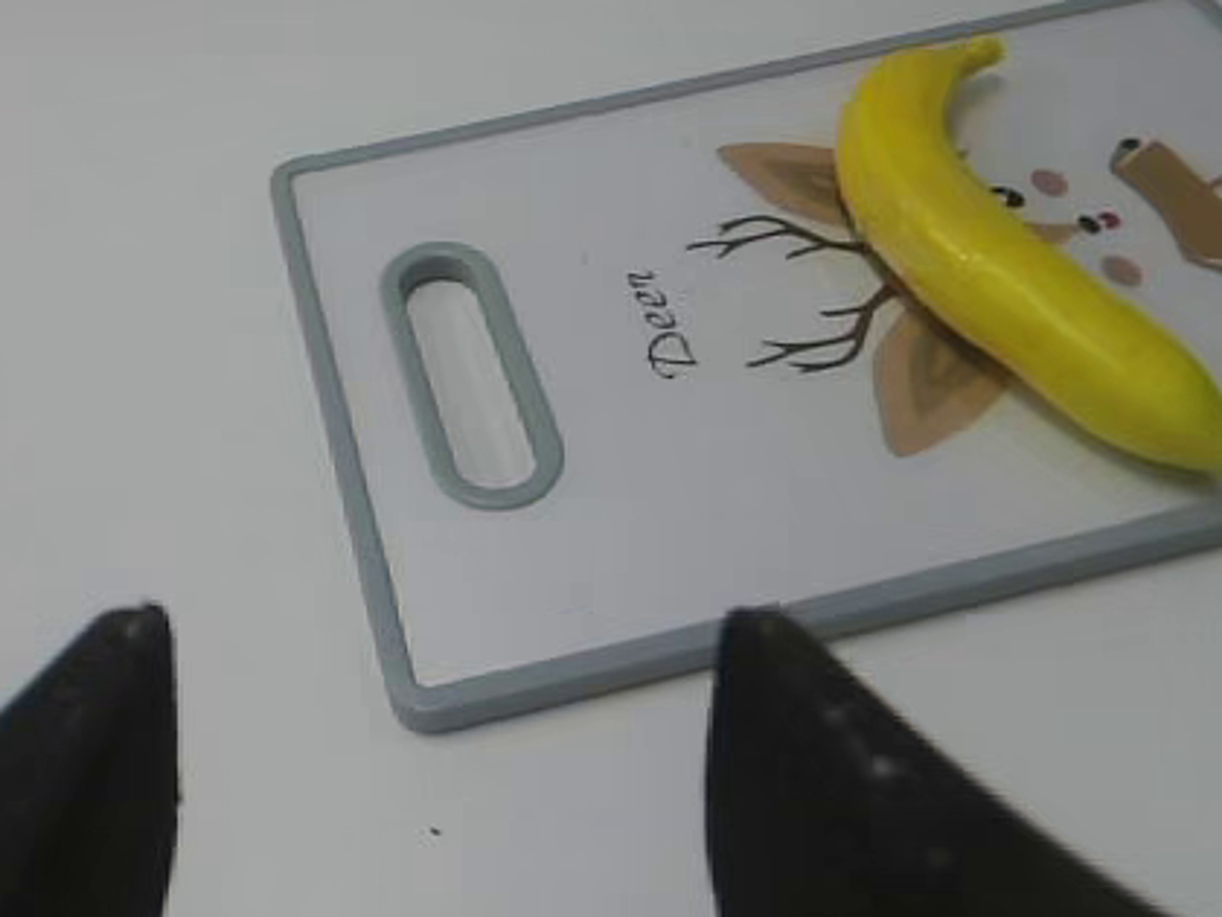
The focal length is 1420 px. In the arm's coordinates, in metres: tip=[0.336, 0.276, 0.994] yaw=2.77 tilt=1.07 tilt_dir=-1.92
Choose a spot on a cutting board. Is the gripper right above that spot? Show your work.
Cutting board: pixel (635, 403)
Spot straight below the gripper: below the picture
Error right in the picture ≈ 0.057 m
Error up in the picture ≈ 0.218 m
Picture right, in the arm's axes = (cos(yaw), sin(yaw)) = (cos(2.77), sin(2.77)) = (-0.932, 0.363)
Picture up, in the arm's axes = (-sin(yaw), cos(yaw)) = (-0.363, -0.932)
Move = error right · picture right + error up · picture up = 0.057 · (-0.932, 0.363) + 0.218 · (-0.363, -0.932) = (-0.132, -0.182) m
Target = tip + move = (0.336, 0.276) + (-0.132, -0.182) = (0.204, 0.094) m
Distance to move = √((-0.132)² + (-0.182)²) = 0.225 m
Lined up (within 0.02 m)? 0.225 ≥ 0.02, so no
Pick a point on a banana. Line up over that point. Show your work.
Banana: pixel (1095, 353)
Spot straight below the gripper: below the picture
Error right in the picture ≈ 0.177 m
Error up in the picture ≈ 0.203 m
Picture right, in the arm's axes = (cos(yaw), sin(yaw)) = (cos(2.77), sin(2.77)) = (-0.932, 0.363)
Picture up, in the arm's axes = (-sin(yaw), cos(yaw)) = (-0.363, -0.932)
Move = error right · picture right + error up · picture up = 0.177 · (-0.932, 0.363) + 0.203 · (-0.363, -0.932) = (-0.239, -0.125) m
Target = tip + move = (0.336, 0.276) + (-0.239, -0.125) = (0.097, 0.151) m
Distance to move = √((-0.239)² + (-0.125)²) = 0.270 m
Lined up to begin with (within 0.02 m)? 0.270 ≥ 0.02, so no
